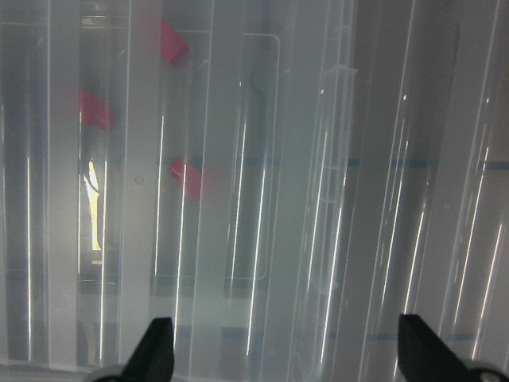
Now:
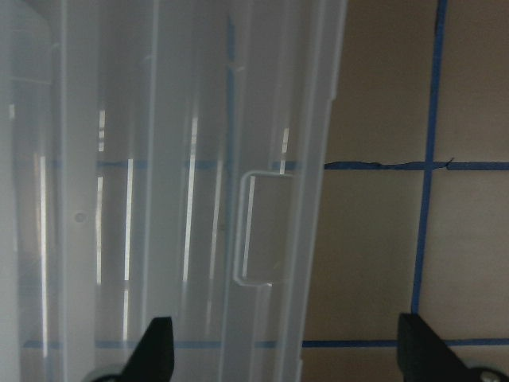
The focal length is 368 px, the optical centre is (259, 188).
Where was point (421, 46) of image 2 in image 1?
out of view
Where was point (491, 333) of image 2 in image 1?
out of view
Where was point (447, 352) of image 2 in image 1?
on the gripper
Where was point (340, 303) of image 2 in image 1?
out of view
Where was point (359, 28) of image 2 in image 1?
out of view
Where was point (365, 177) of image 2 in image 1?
out of view
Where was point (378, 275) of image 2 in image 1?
out of view
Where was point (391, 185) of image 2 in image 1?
out of view
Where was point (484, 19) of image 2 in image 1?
out of view
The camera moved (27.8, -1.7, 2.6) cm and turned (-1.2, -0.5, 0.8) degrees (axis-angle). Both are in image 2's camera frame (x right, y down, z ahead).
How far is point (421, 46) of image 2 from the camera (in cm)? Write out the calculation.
In image 1: out of view, so can't triangulate
Estimated depth ≈ 42.0 cm
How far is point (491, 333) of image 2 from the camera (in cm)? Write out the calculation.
In image 1: out of view, so can't triangulate
Estimated depth ≈ 48.5 cm
